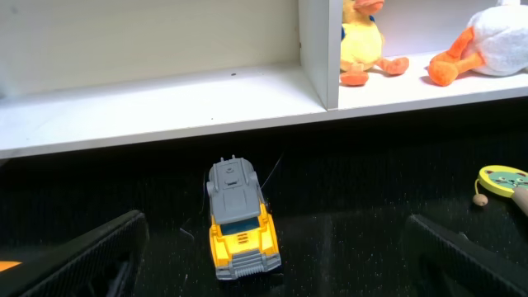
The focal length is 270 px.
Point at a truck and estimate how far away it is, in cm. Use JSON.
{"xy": [239, 223], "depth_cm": 22.6}
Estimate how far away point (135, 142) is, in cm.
30.3
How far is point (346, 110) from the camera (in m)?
0.287
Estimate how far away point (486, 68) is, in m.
0.297
